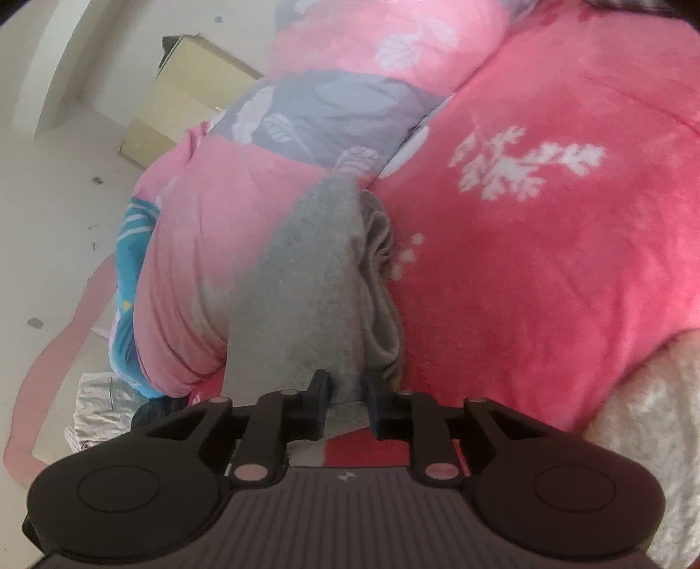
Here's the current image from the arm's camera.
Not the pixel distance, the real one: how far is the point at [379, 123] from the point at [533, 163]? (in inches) 9.2 inches
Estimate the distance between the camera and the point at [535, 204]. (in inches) 6.6 inches
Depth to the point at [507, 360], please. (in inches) 5.7 inches
